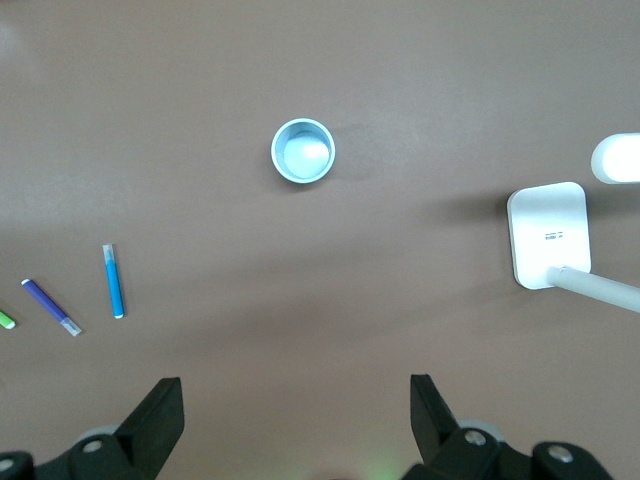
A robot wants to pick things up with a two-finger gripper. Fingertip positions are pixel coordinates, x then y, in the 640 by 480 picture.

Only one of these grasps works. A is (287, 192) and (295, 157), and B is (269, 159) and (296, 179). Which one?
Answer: A

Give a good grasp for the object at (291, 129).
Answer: [[305, 116], [337, 168]]

